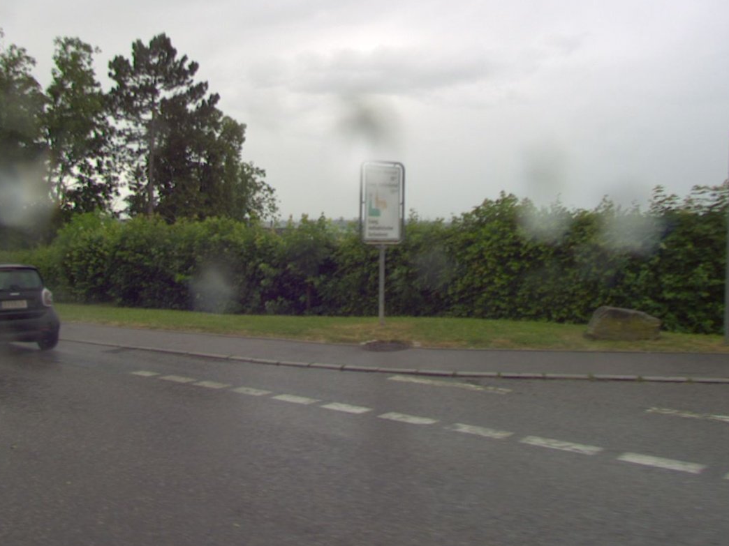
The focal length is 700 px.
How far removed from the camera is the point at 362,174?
38.8 ft

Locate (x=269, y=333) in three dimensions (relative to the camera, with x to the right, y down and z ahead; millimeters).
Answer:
(-1686, 1032, 12188)

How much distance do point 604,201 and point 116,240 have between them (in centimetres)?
1611

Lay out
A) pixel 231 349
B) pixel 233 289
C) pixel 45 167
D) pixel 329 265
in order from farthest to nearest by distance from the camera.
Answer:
pixel 45 167
pixel 233 289
pixel 329 265
pixel 231 349

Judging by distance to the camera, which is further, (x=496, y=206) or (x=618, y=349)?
(x=496, y=206)

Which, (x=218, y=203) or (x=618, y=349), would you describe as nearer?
(x=618, y=349)

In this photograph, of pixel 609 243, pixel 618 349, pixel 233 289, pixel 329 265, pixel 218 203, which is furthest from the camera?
pixel 218 203

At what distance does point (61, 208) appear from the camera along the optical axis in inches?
1901

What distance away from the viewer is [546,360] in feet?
30.5

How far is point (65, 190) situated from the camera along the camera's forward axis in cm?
4861

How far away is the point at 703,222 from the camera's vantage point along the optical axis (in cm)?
1255

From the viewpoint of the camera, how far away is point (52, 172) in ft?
158

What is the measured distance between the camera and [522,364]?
9.03 metres

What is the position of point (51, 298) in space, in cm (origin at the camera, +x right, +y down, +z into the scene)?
(-485, 40, 1036)

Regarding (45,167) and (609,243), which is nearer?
(609,243)

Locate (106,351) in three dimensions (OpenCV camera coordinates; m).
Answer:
(-4.28, 1.26, 11.20)

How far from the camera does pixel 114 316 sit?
17.2m

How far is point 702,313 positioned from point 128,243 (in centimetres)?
1748

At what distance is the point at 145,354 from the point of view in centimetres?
1082

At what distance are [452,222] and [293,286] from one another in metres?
4.80

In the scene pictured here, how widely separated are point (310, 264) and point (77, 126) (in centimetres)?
3231

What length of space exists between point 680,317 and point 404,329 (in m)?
4.77

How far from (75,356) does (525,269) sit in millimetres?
8661
